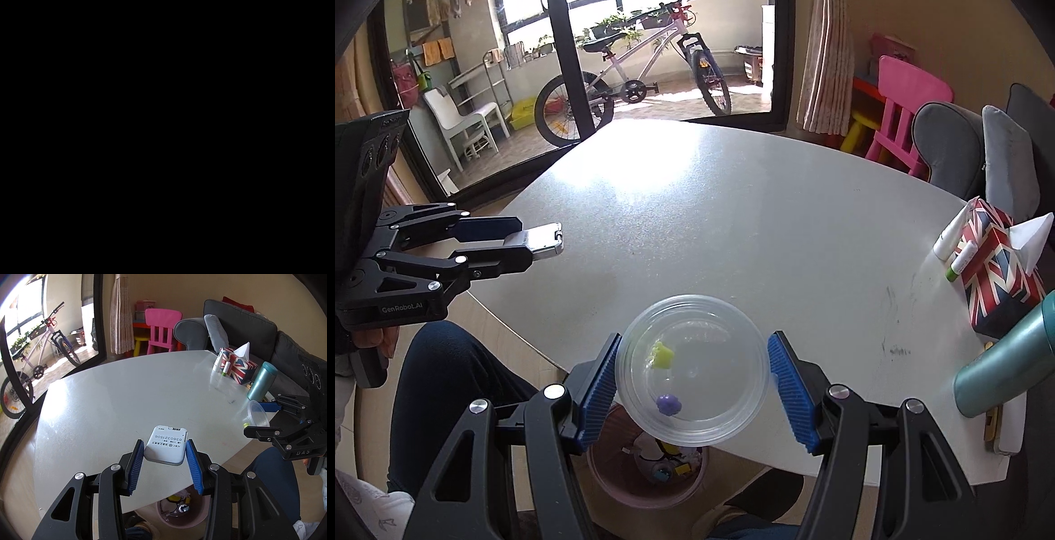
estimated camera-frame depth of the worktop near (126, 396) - 35 centimeters
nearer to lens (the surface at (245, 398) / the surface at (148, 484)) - The surface at (148, 484)
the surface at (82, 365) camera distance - 114 centimeters
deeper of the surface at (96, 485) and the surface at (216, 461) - The surface at (216, 461)
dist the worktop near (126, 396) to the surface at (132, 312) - 148 centimeters
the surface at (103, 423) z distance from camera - 29 centimeters
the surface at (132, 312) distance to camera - 116 centimeters
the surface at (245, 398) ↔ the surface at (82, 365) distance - 152 centimeters
